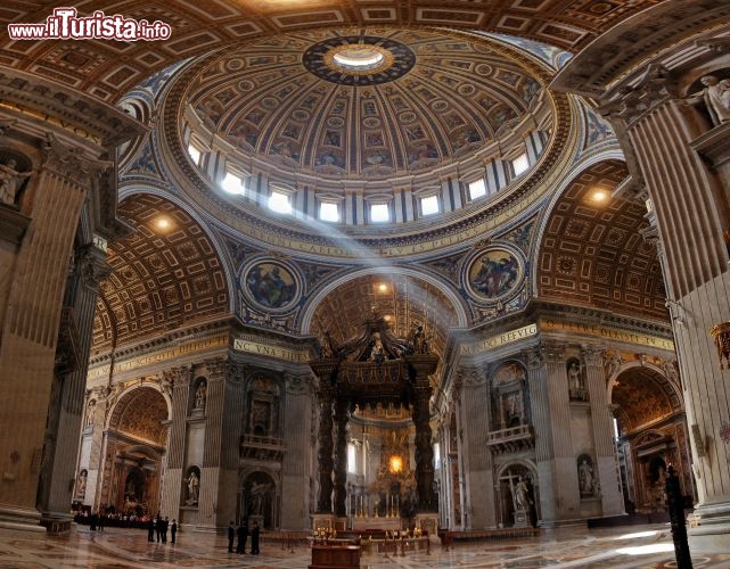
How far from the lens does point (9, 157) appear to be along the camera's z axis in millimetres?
12750

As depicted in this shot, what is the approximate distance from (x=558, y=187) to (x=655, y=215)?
44.7ft

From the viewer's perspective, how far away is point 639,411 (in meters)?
28.1

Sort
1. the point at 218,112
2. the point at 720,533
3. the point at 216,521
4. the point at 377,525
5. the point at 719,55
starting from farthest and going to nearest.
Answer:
the point at 377,525, the point at 218,112, the point at 216,521, the point at 719,55, the point at 720,533

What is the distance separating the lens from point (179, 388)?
88.3 feet

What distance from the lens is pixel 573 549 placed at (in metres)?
13.8

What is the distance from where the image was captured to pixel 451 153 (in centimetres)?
3133

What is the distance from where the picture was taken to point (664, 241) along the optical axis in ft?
35.4

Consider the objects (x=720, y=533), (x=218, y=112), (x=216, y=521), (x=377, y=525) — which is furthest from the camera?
(x=377, y=525)

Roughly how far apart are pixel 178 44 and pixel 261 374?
16921 millimetres

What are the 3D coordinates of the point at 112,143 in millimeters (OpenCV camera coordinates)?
(-5727, -3186, 14492)

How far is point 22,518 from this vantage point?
10625mm

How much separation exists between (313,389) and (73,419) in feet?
47.0

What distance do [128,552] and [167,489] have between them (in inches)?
532

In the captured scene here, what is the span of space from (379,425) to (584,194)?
27354mm

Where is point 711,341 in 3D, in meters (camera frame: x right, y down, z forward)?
(5.15, 0.86, 9.52)

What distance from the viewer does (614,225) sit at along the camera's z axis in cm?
2459

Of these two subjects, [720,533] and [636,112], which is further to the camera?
[636,112]

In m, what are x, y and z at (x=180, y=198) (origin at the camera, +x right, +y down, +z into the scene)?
(-7.24, -3.37, 25.09)

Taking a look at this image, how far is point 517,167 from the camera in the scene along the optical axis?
28.3m

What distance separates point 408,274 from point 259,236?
23.2ft

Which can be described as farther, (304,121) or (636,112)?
(304,121)

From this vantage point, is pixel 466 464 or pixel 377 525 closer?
pixel 466 464
